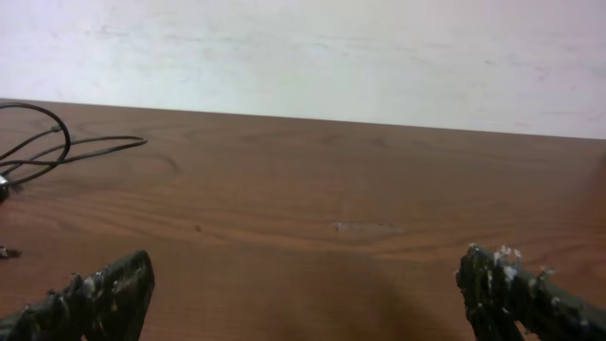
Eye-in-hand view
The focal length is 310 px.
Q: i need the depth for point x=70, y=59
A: Approximately 22.8 inches.
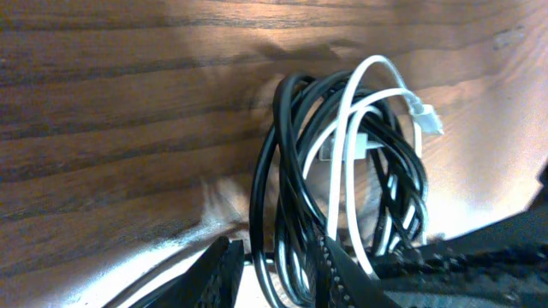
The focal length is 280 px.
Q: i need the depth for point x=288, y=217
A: Approximately 4.1 inches.
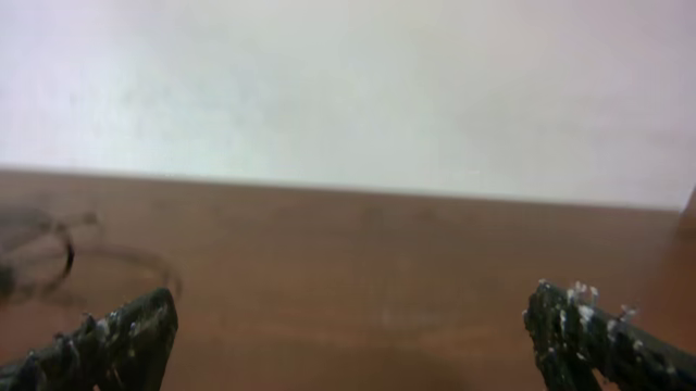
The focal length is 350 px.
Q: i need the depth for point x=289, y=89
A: Approximately 22.0 inches.
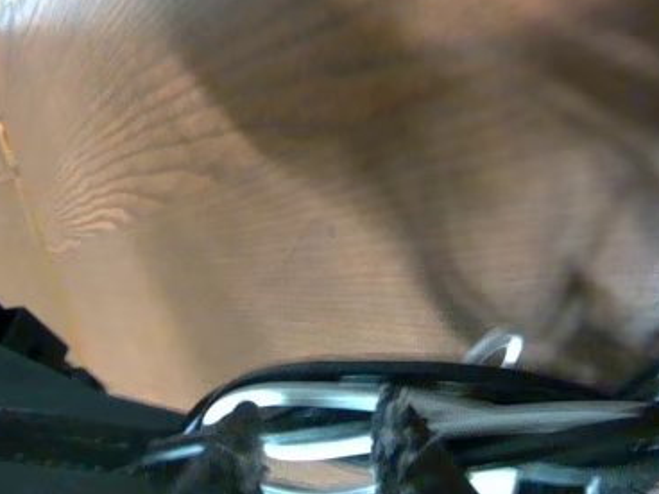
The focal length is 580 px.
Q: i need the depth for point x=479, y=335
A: Approximately 7.2 inches.
